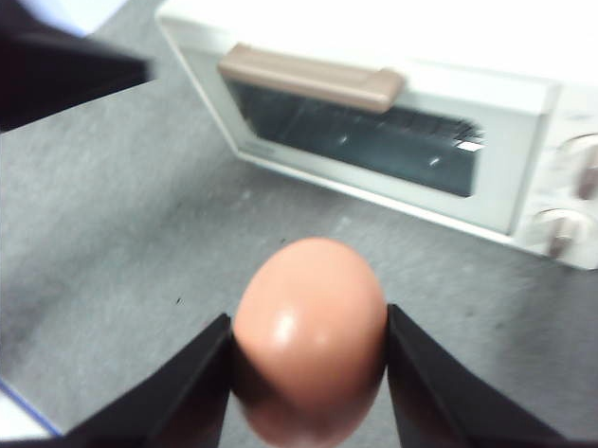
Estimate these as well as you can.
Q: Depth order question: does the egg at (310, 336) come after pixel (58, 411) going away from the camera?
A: no
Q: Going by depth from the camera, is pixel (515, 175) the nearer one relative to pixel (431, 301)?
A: yes
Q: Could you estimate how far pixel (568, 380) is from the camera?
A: Somewhere near 31.7 centimeters.
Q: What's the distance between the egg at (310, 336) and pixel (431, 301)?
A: That's roughly 30.2 centimeters.
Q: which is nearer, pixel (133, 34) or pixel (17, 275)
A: That would be pixel (17, 275).
